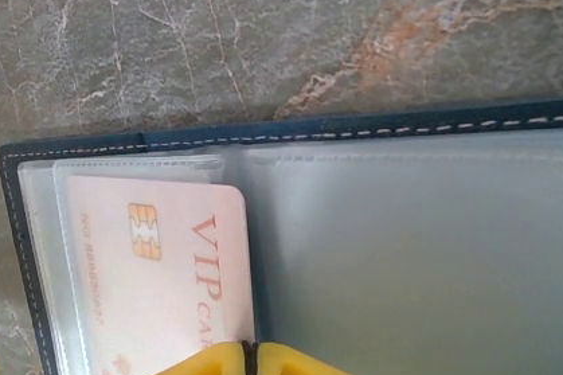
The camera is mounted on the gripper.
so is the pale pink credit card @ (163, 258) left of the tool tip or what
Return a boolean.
True
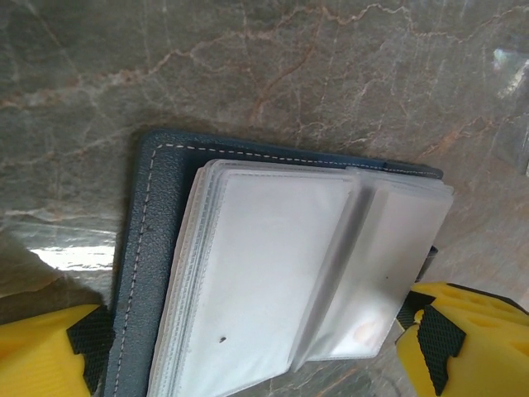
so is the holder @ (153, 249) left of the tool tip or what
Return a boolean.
True
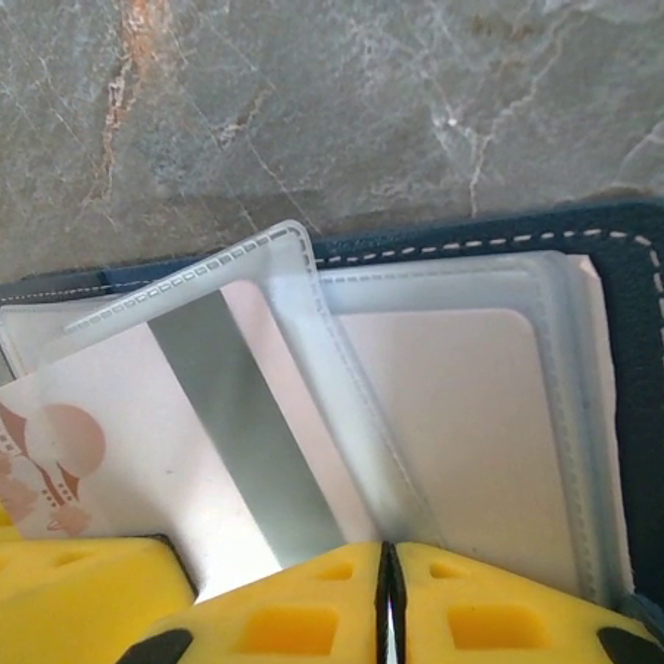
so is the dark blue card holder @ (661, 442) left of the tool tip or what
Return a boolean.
False
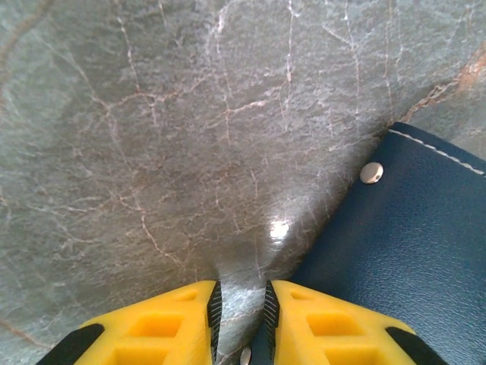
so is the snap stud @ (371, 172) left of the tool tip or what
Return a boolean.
False
